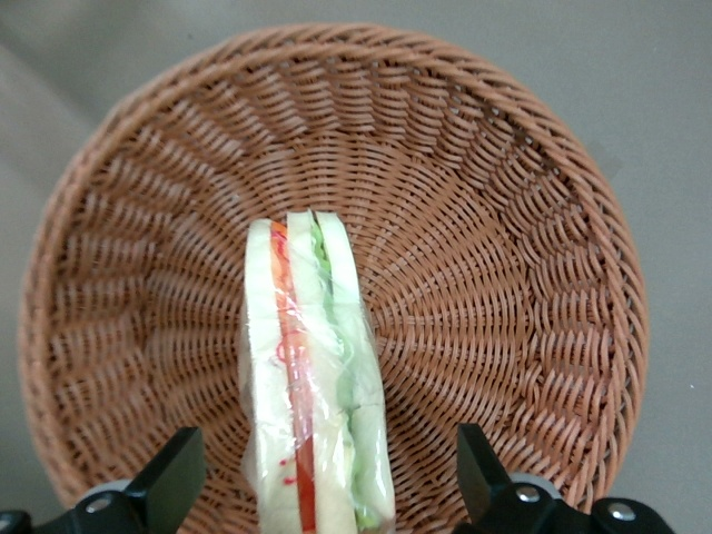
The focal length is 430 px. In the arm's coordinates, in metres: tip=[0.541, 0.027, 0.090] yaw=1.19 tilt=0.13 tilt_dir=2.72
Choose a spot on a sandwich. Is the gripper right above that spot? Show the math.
Sandwich: pixel (313, 378)
Spot straight below the gripper: (327, 411)
Gap right in the image ~ -0.004 m
Gap up in the image ~ 0.013 m
Image right, in the arm's axes = (cos(yaw), sin(yaw)) = (cos(1.19), sin(1.19)) = (0.372, 0.928)
Image up, in the arm's axes = (-sin(yaw), cos(yaw)) = (-0.928, 0.372)
Move = gap right * image right + gap up * image up = -0.004 * (0.372, 0.928) + 0.013 * (-0.928, 0.372) = (-0.014, 0.001) m
Goal = tip + move = (0.541, 0.027) + (-0.014, 0.001) = (0.527, 0.028) m
Distance to move = sqrt((-0.014)**2 + 0.001**2) = 0.014 m
Lined up (within 0.02 m)? 0.014 < 0.02, so yes
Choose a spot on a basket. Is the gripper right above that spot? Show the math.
Basket: pixel (501, 244)
Spot straight below the gripper: (327, 411)
Gap right in the image ~ 0.095 m
Gap up in the image ~ 0.065 m
Image right, in the arm's axes = (cos(yaw), sin(yaw)) = (cos(1.19), sin(1.19)) = (0.372, 0.928)
Image up, in the arm's axes = (-sin(yaw), cos(yaw)) = (-0.928, 0.372)
Move = gap right * image right + gap up * image up = 0.095 * (0.372, 0.928) + 0.065 * (-0.928, 0.372) = (-0.025, 0.112) m
Goal = tip + move = (0.541, 0.027) + (-0.025, 0.112) = (0.516, 0.139) m
Distance to move = sqrt((-0.025)**2 + 0.112**2) = 0.115 m
Lined up (within 0.02 m)? 0.115 >= 0.02, so no
